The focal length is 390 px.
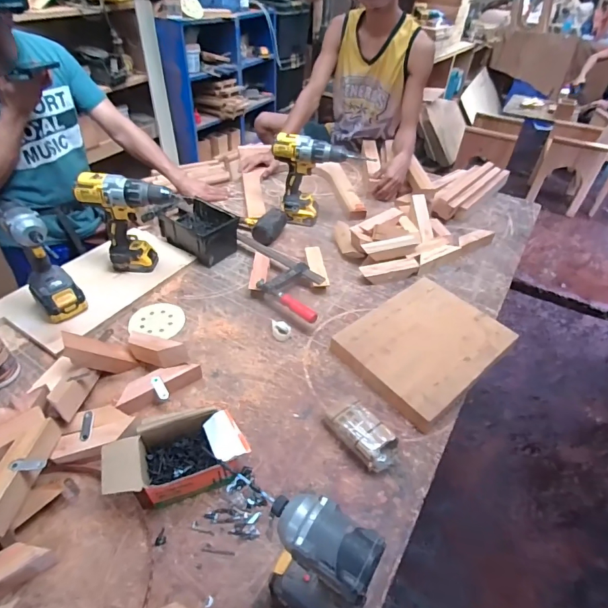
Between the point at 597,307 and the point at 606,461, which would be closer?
the point at 606,461

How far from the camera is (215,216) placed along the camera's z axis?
110.0cm

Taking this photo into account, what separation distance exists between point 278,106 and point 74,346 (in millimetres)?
2389

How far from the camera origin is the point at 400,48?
1339 millimetres

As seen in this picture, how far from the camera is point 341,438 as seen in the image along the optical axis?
686 mm

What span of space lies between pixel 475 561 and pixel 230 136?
2.366 meters

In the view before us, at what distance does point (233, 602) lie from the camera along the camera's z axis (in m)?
0.530

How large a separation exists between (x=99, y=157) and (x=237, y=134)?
0.816 meters

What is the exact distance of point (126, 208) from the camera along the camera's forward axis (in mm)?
884

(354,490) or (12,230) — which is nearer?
(354,490)

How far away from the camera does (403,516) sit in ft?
2.018

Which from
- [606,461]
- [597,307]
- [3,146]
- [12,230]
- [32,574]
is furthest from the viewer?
[597,307]

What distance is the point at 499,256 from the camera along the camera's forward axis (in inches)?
45.38

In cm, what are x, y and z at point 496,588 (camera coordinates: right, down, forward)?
(61.5, 90.9, 127.6)

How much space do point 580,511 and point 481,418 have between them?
45.3 cm

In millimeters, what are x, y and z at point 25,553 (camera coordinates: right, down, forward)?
(-368, 329, 524)

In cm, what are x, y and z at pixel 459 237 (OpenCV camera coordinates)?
(45.2, -19.3, 114.0)

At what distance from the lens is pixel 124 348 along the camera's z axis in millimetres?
811

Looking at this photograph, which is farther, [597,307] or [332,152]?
[597,307]

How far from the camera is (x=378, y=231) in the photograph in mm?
1082

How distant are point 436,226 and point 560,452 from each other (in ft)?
3.797

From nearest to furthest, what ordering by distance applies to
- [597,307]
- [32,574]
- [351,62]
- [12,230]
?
[32,574], [12,230], [351,62], [597,307]

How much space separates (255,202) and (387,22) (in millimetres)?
744
